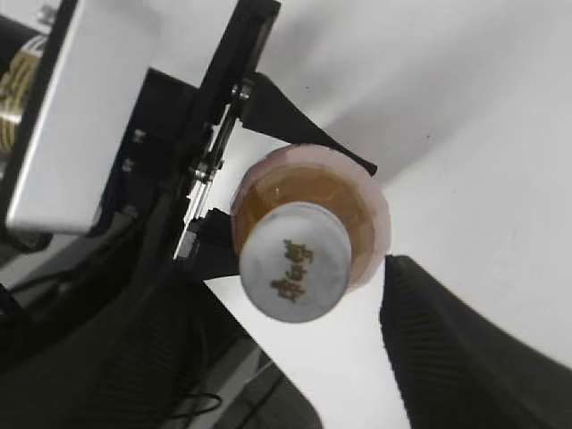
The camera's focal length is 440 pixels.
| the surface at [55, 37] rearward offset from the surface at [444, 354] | 0.034 m |
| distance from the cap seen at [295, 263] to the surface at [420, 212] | 0.233 m |
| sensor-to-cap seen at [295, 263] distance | 0.110 m |
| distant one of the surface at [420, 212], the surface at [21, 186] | the surface at [420, 212] |
